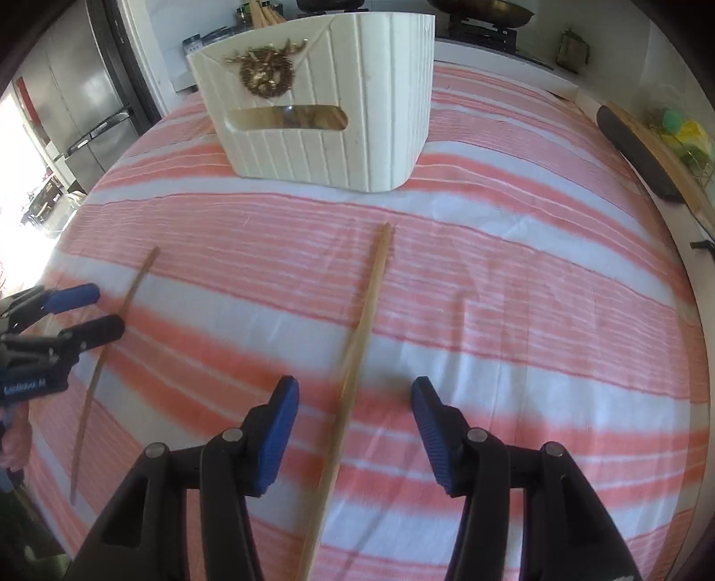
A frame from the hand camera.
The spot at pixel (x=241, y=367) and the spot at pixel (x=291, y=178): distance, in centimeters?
14.1 centimeters.
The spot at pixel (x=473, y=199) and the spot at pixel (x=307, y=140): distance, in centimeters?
12.0 centimeters.
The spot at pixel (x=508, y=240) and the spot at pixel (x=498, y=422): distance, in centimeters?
11.2 centimeters.
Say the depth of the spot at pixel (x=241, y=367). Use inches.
5.2 inches.
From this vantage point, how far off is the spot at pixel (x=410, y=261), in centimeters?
15.2 centimeters.
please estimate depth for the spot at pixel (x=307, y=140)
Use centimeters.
15.2 centimeters.
